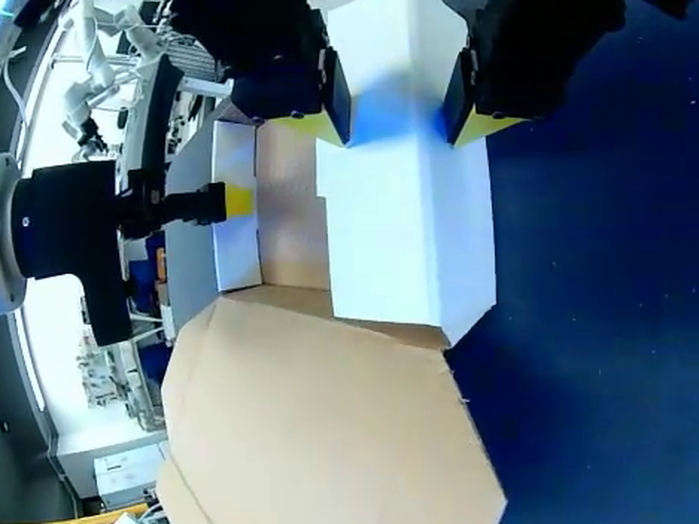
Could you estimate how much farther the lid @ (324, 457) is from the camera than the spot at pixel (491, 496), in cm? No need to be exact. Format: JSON {"value_cm": 4}
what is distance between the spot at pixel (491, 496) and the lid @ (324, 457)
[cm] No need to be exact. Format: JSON {"value_cm": 6}
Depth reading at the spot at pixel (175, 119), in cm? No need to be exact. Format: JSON {"value_cm": 302}
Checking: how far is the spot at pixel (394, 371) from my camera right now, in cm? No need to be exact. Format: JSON {"value_cm": 10}
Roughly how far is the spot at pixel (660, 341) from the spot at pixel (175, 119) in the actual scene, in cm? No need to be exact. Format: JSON {"value_cm": 405}
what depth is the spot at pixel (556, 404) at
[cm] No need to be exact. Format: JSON {"value_cm": 10}
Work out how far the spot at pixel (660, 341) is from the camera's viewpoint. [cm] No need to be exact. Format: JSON {"value_cm": 7}
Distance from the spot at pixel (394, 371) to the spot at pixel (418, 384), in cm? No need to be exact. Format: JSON {"value_cm": 1}
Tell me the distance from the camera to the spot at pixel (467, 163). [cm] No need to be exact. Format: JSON {"value_cm": 11}
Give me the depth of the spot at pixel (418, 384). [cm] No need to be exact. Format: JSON {"value_cm": 9}
